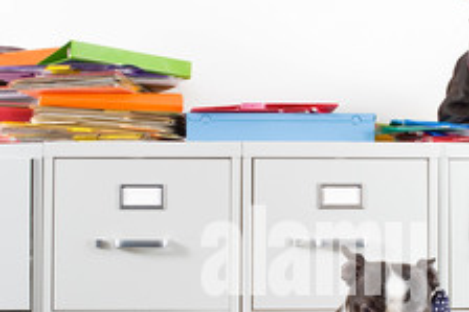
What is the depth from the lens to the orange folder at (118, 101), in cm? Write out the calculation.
Edge pixels: (36, 97), (183, 103)
Actual size across the line of sight ≈ 33.7 cm
Size in the image = sqrt((183 - 36)^2 + (103 - 97)^2) = 147 px
Focal length ≈ 950 px
Depth = focal length * actual size / size in the image = 950 * 33.7 / 147 = 217.8 cm
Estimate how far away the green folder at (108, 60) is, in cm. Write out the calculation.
Edge pixels: (52, 53), (192, 68)
Actual size across the line of sight ≈ 32.1 cm
Size in the image = sqrt((192 - 52)^2 + (68 - 53)^2) = 141 px
Depth = focal length * actual size / size in the image = 950 * 32.1 / 141 = 216.3 cm
